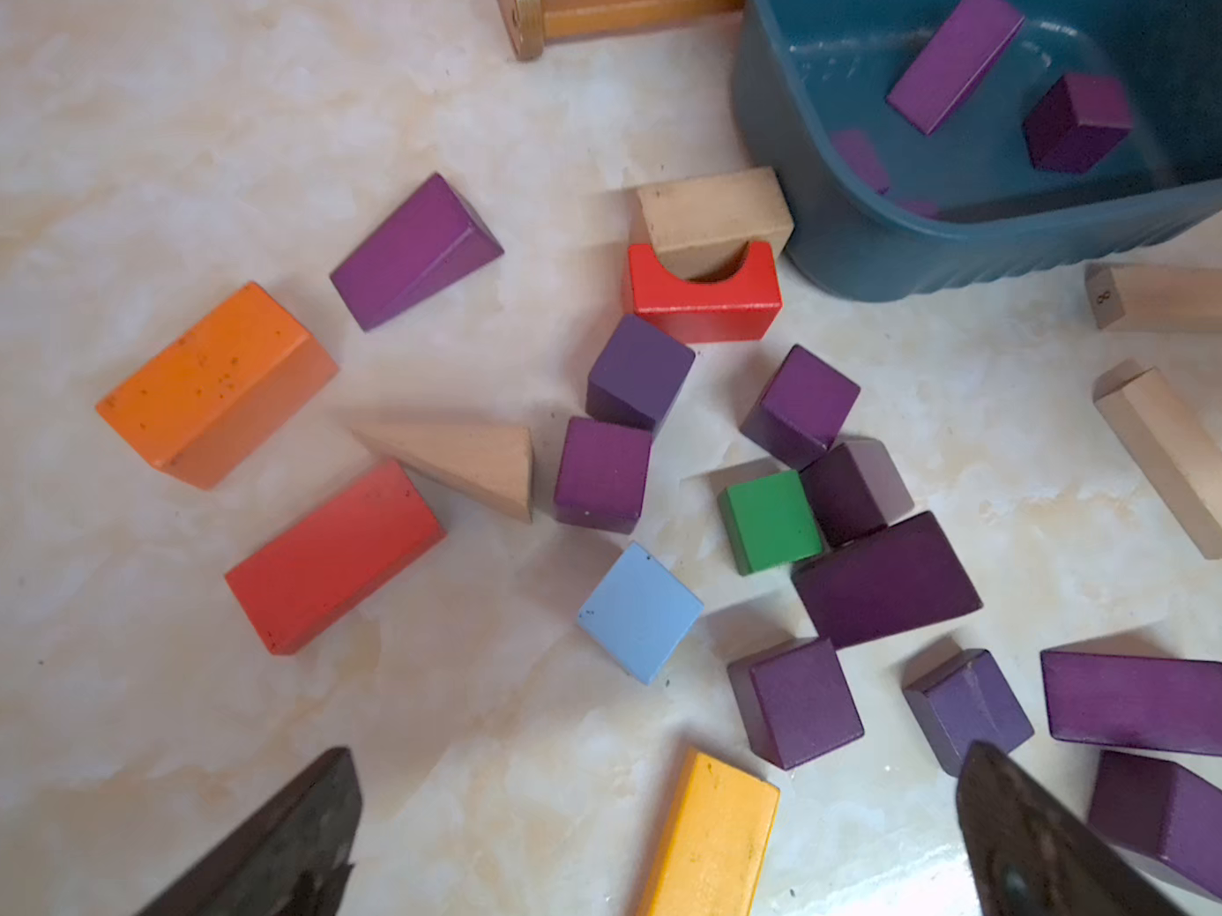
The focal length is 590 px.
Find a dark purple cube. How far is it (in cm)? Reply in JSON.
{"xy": [794, 699], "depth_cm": 18.4}
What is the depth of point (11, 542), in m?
0.194
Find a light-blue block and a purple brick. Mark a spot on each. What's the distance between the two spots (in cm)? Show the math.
Light-blue block: pixel (641, 611), depth ~ 18.5 cm
Purple brick: pixel (1135, 703), depth ~ 21.4 cm
Offset across the image ~ 18.2 cm
Depth offset = 21.4 - 18.5 = 2.9 cm
Total distance = sqrt(offset across the image**2 + depth offset**2) = sqrt(18.2**2 + 2.9**2) = 18.4 cm
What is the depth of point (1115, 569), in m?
0.244
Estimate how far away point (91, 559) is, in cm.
19.6
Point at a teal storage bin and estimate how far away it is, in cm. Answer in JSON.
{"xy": [1147, 1], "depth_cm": 28.2}
